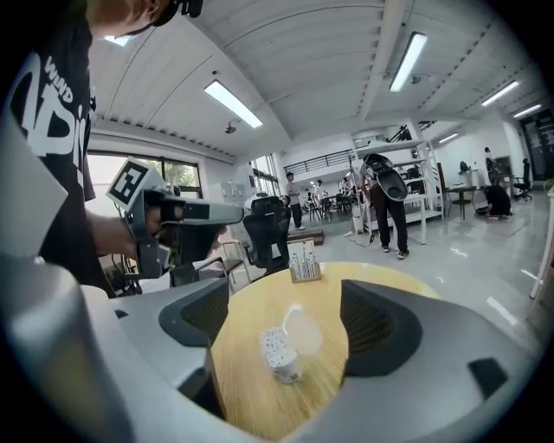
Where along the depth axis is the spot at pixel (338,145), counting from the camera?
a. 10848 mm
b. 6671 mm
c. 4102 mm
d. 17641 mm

c

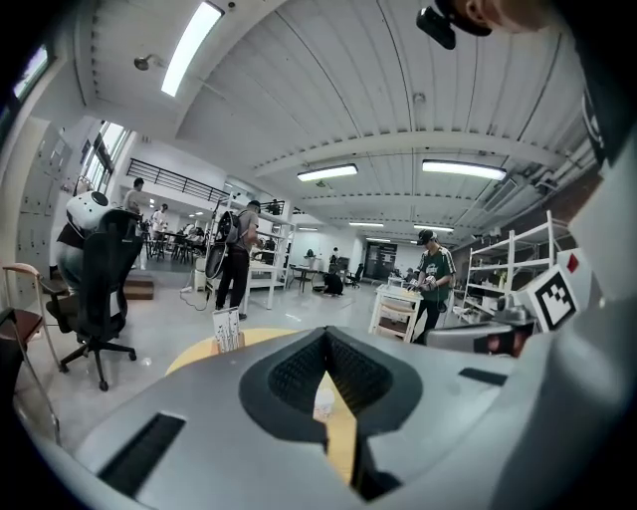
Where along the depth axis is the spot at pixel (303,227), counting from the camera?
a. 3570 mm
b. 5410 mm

b

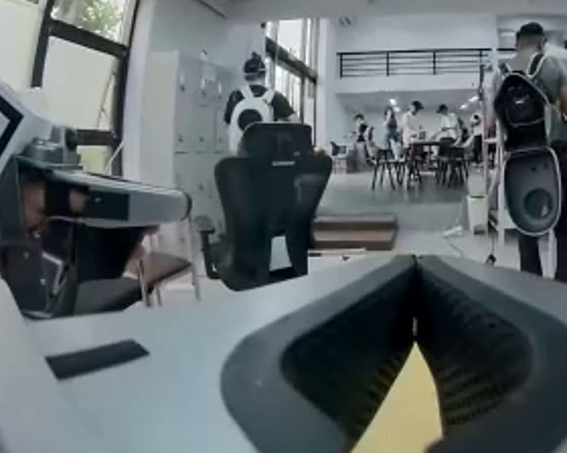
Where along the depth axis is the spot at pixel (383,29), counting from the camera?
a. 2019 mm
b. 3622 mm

b

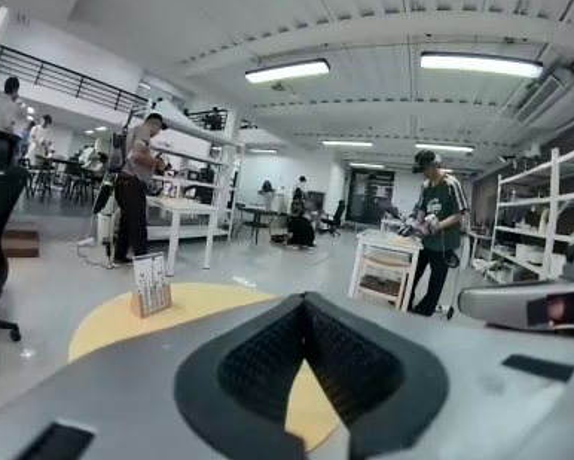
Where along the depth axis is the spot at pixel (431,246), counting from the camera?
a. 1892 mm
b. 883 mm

a

